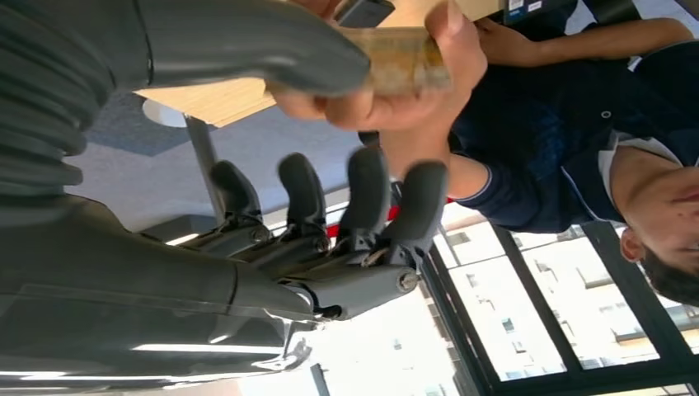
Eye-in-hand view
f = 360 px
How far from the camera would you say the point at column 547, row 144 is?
About 0.577 metres
